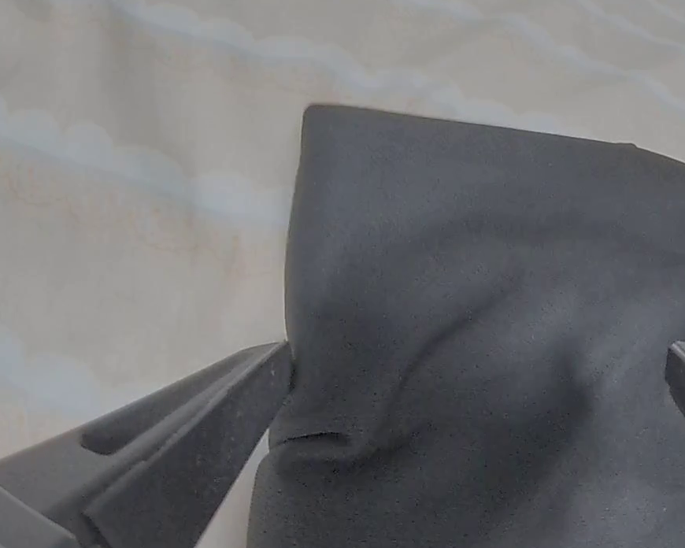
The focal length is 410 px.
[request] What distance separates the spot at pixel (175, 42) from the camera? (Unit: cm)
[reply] 16.5 centimeters
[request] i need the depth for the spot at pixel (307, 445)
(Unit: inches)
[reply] 4.5 inches
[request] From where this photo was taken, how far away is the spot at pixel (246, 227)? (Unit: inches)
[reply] 6.0 inches
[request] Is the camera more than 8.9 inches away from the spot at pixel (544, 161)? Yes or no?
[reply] no
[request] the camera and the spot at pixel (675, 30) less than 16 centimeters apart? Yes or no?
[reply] no
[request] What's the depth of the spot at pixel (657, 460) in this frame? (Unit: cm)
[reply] 11.7 centimeters
